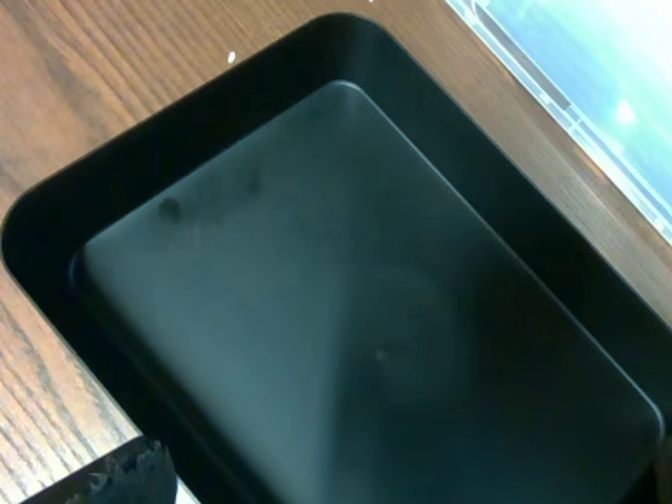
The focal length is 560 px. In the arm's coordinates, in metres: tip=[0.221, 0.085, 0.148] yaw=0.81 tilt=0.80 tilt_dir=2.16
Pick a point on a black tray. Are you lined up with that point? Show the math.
Black tray: pixel (344, 315)
Spot straight below the gripper: (328, 455)
Gap right in the image ≈ 0.004 m
Gap up in the image ≈ 0.061 m
Image right, in the arm's axes = (cos(yaw), sin(yaw)) = (cos(0.81), sin(0.81)) = (0.689, 0.724)
Image up, in the arm's axes = (-sin(yaw), cos(yaw)) = (-0.724, 0.689)
Move = gap right × image right + gap up × image up = 0.004 × (0.689, 0.724) + 0.061 × (-0.724, 0.689) = (-0.041, 0.045) m
New position = tip + move = (0.221, 0.085) + (-0.041, 0.045) = (0.180, 0.130) m
Length of the move = √((-0.041)² + 0.045²) = 0.061 m
Lined up (within 0.02 m)? 0.061 ≥ 0.02, so no
